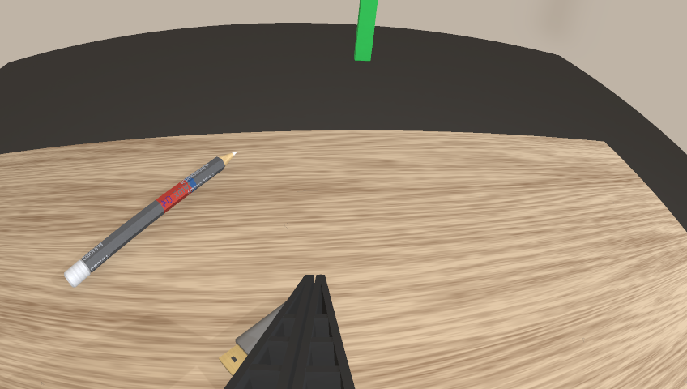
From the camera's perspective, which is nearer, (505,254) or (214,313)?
(214,313)

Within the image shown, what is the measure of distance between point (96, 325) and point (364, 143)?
0.618ft

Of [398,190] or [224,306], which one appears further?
[398,190]

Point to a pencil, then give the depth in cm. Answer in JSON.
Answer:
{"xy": [143, 220], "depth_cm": 15.2}

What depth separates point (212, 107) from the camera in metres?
2.174

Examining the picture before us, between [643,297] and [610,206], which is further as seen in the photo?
[610,206]

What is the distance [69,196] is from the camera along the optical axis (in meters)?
0.166

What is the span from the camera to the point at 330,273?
0.149 meters

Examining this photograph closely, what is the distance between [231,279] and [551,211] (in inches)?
7.46

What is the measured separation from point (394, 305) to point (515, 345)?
0.056 m

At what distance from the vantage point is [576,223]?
0.612 ft

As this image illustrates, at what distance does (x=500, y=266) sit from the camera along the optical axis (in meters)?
0.158

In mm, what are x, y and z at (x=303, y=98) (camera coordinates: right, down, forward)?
(-279, -668, 2344)

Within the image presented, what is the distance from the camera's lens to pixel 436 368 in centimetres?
11.8

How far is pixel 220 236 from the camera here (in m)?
0.159

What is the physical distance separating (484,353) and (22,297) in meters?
0.213

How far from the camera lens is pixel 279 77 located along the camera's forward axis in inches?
102.88

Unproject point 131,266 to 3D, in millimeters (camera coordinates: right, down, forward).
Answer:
(-98, 33, 138)
